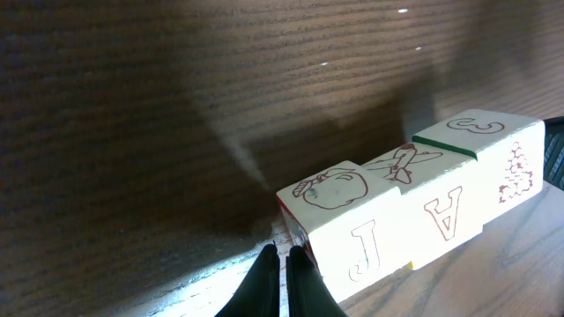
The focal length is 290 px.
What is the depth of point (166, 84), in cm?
7.8
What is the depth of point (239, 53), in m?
0.086
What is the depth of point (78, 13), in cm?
6.6
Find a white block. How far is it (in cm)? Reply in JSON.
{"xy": [344, 211], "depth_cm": 7.9}
